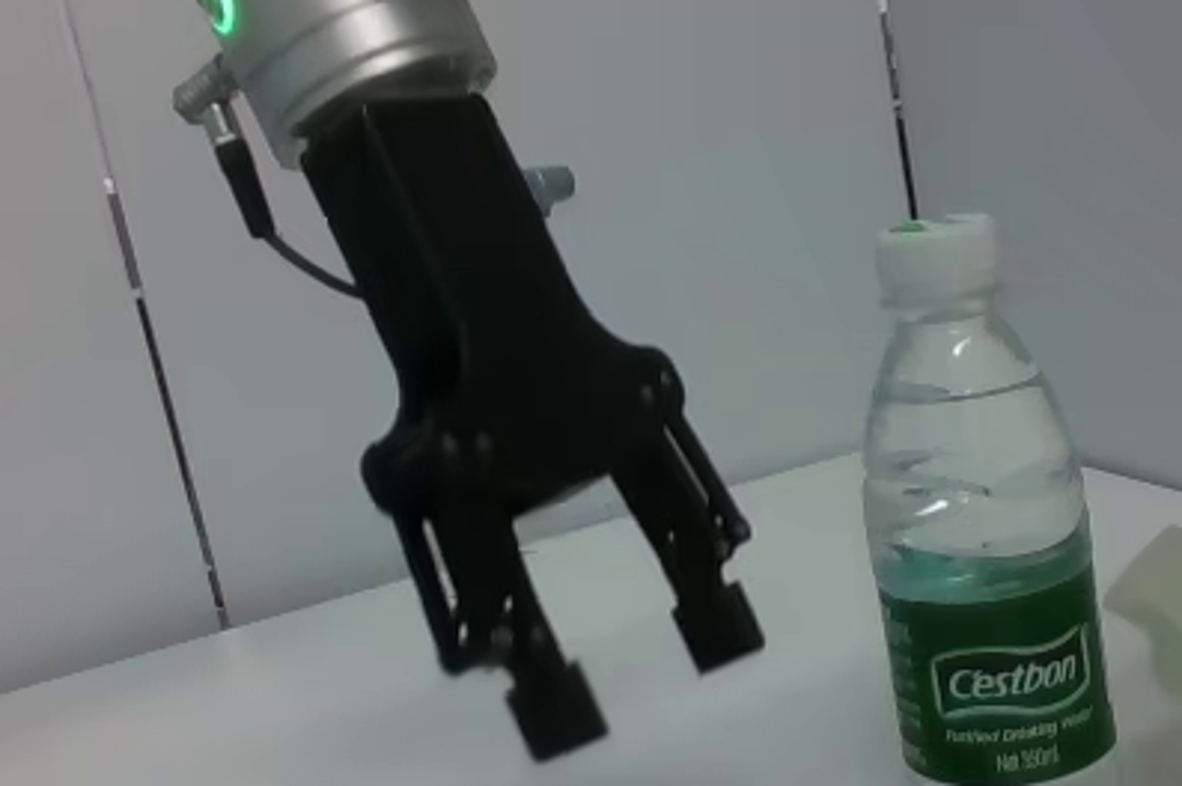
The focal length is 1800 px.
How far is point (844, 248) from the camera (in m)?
0.973
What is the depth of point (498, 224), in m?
0.414
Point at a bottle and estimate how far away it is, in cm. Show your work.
Position in the image: (975, 483)
Edge pixels: (872, 563), (1087, 532)
Size in the image = sqrt((1087 - 872)^2 + (563 - 532)^2) = 217 px
True size: about 5.8 cm
Depth = focal length * true size / size in the image = 1800 * 5.8 / 217 = 48.1 cm
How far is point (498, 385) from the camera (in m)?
0.404
